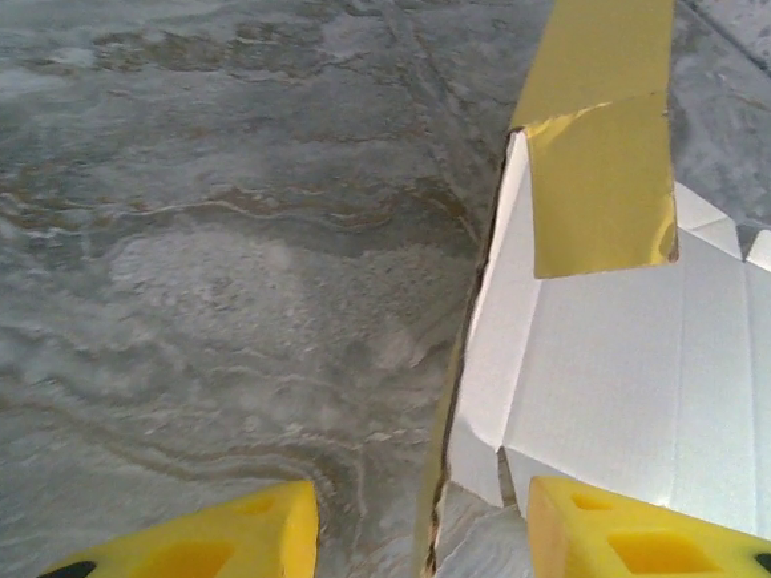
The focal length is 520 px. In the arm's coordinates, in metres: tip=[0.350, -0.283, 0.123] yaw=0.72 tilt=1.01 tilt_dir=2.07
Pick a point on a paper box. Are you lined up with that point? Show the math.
Paper box: pixel (620, 364)
Where the gripper would land, going straight down: (321, 557)
Error right in the picture ≈ 0.139 m
Error up in the picture ≈ 0.091 m
Picture right, in the arm's axes = (cos(yaw), sin(yaw)) = (cos(0.72), sin(0.72)) = (0.752, 0.659)
Picture up, in the arm's axes = (-sin(yaw), cos(yaw)) = (-0.659, 0.752)
Move = error right × picture right + error up × picture up = 0.139 × (0.752, 0.659) + 0.091 × (-0.659, 0.752) = (0.045, 0.160) m
Target = tip + move = (0.350, -0.283) + (0.045, 0.160) = (0.395, -0.123) m
Distance to move = √(0.045² + 0.160²) = 0.166 m
Lined up (within 0.02 m)? 0.166 ≥ 0.02, so no
